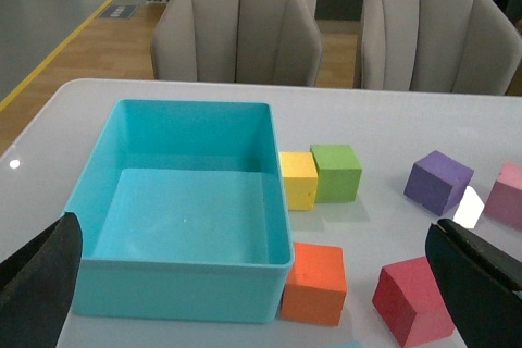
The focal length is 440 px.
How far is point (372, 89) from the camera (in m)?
1.056
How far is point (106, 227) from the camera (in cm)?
57.3
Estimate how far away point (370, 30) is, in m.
1.019
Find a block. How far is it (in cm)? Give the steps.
Pixel: (409, 302)
Edge pixels: (392, 264), (425, 343)
Span in the image = √((425 - 392)² + (343 - 264)²) = 86 px
Physical span ≈ 8.3 cm
Distance from the camera = focal length × physical span / span in the image = 440 × 8.3 / 86 = 42.5 cm
